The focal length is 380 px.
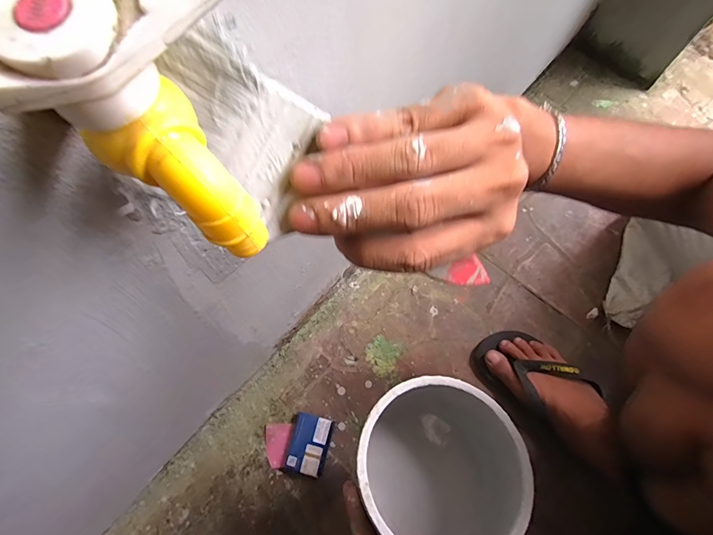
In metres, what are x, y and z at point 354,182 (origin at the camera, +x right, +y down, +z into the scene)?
(-0.001, -0.034, 0.153)

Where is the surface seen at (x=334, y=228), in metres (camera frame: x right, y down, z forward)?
(-0.009, -0.016, 0.157)

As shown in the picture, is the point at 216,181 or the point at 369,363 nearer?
the point at 216,181

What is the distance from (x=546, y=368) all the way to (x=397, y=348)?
21.2cm

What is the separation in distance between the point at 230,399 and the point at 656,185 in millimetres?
556

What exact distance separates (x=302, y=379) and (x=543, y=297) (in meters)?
0.41

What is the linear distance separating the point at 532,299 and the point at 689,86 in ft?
2.04

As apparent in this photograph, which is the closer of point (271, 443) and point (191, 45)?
point (191, 45)

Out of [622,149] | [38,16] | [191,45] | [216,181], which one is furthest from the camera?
[622,149]

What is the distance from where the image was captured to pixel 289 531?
1.650 feet

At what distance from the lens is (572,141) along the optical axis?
241 millimetres

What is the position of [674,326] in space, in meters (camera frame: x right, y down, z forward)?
(0.180, 0.034, 0.217)

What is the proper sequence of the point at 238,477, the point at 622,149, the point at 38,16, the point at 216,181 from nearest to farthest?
the point at 38,16 < the point at 216,181 < the point at 622,149 < the point at 238,477

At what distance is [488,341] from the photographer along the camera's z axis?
0.60m

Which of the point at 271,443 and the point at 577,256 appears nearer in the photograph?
the point at 271,443

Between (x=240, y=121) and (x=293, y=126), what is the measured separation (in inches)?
0.80

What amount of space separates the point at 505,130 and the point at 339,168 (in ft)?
0.23

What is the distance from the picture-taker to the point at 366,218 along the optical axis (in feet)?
0.50

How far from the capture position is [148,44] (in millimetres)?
86

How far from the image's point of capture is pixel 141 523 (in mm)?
504

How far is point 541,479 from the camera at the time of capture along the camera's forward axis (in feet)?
1.69

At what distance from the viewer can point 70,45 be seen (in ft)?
0.26

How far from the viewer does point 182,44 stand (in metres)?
0.14
